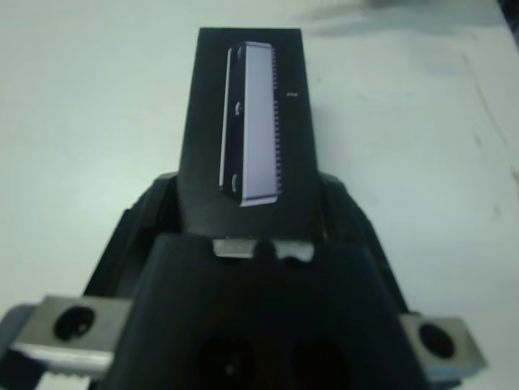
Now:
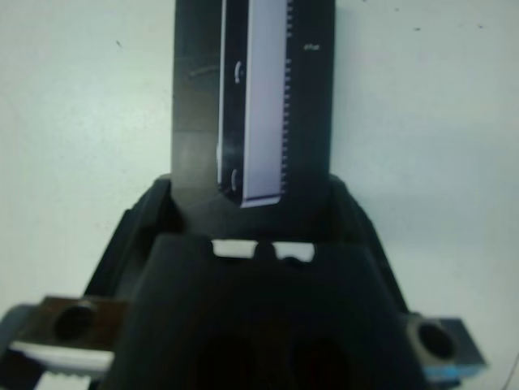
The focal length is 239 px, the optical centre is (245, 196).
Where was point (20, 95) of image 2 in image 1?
[78, 147]
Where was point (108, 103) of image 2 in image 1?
[143, 153]
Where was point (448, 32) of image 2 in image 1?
[384, 105]
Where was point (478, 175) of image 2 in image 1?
[432, 201]
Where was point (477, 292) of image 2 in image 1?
[463, 309]
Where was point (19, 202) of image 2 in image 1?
[55, 227]
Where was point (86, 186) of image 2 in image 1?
[115, 213]
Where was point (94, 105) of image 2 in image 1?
[132, 154]
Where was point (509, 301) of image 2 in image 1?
[498, 318]
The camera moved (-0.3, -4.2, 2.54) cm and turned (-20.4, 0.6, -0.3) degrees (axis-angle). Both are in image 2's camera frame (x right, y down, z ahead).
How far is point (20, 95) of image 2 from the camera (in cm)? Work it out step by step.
Match in image 1: (78, 147)
Lens distortion: too large to triangulate
Depth by eye ~ 13.0 cm
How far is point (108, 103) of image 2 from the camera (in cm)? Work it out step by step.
Match in image 1: (143, 153)
Lens distortion: small
With the camera's turn undone = (143, 153) rotated by (20.4, -0.6, 0.3) degrees = (126, 53)
Disparity in y = 53 - 103 = -50 px
Pixels from centre = 53 - 196 = -143 px
Depth = (focal length * move down - pixels from centre * move ahead) / disparity = (239 * (-4.2) - (-143) * 2.54) / (-50) = (-1003.8 - (-363.22)) / (-50) = -640.58 / (-50) = 12.8 cm
